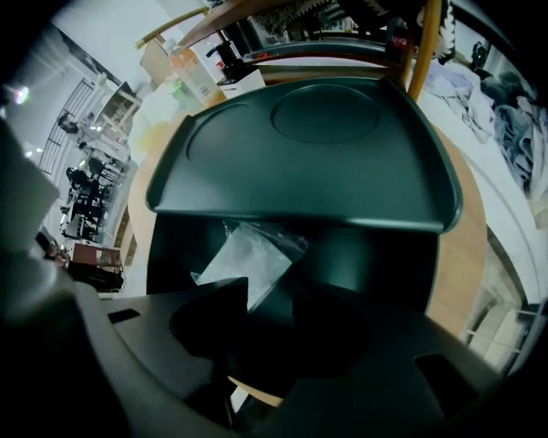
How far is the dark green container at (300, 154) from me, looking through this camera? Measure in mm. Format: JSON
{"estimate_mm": 83}
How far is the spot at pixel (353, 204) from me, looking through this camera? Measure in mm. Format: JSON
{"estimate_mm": 65}
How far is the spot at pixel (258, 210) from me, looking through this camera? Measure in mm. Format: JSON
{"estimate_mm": 82}
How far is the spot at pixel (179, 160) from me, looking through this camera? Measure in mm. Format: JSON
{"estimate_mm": 129}
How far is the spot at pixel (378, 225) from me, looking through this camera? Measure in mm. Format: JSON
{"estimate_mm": 60}
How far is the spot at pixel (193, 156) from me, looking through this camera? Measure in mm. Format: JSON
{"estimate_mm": 121}
